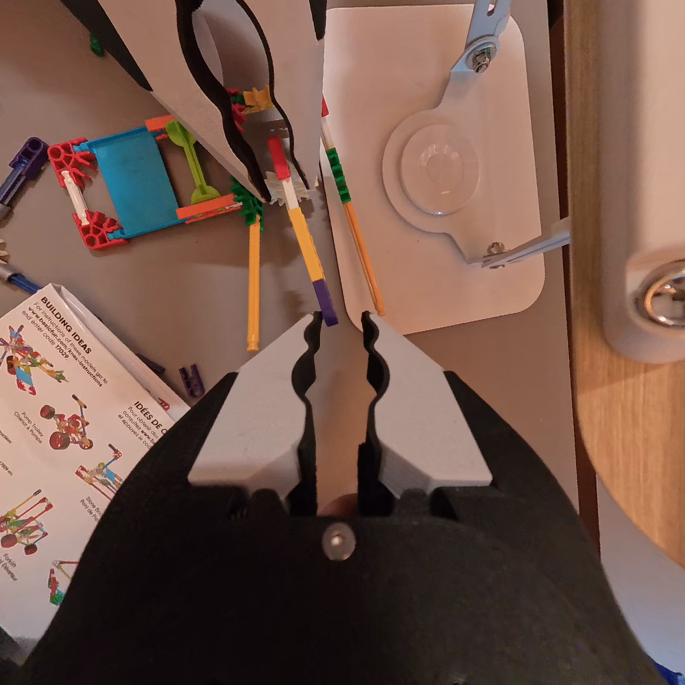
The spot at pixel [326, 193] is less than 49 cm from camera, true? yes
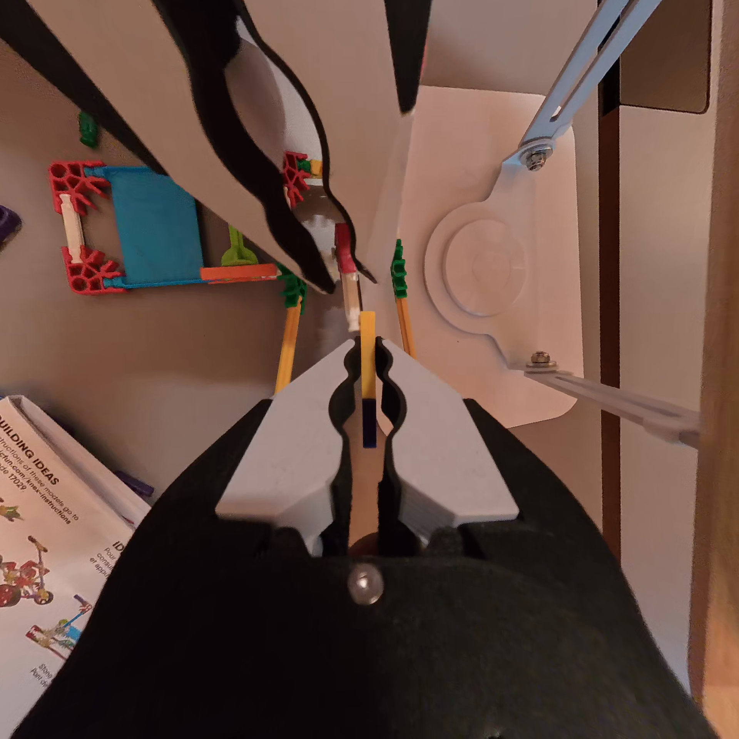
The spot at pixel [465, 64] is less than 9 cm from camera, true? no
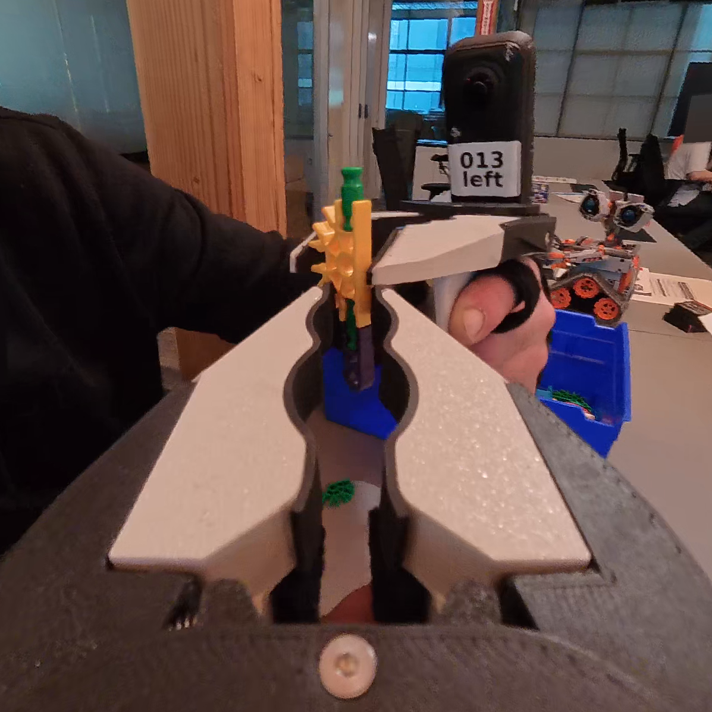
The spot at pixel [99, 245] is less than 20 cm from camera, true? no
